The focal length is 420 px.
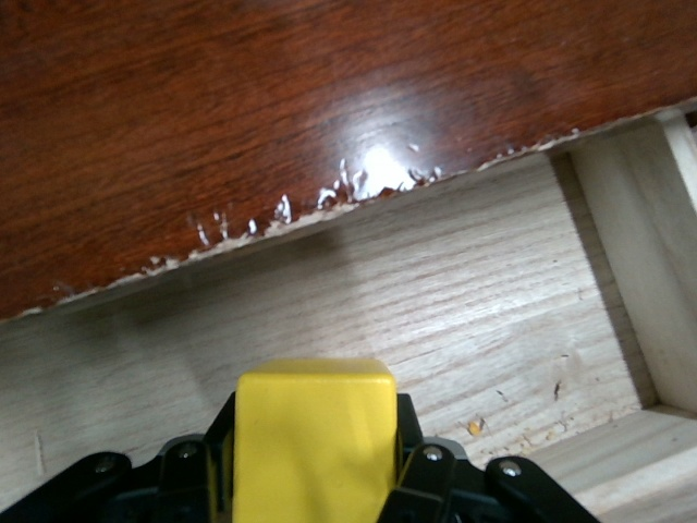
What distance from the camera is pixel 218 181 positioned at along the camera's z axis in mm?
99

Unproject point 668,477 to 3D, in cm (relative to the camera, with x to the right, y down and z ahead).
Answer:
(11.2, 7.6, 14.8)

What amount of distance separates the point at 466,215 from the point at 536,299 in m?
0.050

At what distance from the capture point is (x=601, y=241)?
0.196 m

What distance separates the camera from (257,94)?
103mm

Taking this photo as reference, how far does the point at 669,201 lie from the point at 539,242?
2.05 inches

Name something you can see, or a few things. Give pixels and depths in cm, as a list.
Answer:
- yellow block (316, 435): 12.8 cm
- drawer floor (457, 317): 18.8 cm

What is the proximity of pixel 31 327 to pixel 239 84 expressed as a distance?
0.145 meters

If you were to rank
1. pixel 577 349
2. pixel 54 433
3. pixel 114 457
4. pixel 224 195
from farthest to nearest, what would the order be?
pixel 577 349 > pixel 54 433 > pixel 114 457 > pixel 224 195

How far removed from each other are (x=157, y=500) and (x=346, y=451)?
55 mm

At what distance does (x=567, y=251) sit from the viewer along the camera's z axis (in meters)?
0.195

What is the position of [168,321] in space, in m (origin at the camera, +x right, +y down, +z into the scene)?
(-0.078, 0.025, 0.178)

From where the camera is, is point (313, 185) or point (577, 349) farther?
point (577, 349)

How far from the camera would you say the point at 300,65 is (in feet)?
0.344

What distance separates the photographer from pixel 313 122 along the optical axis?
0.103 m

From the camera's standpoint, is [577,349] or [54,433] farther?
[577,349]

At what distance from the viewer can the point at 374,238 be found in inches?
7.45

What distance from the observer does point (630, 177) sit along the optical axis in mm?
168
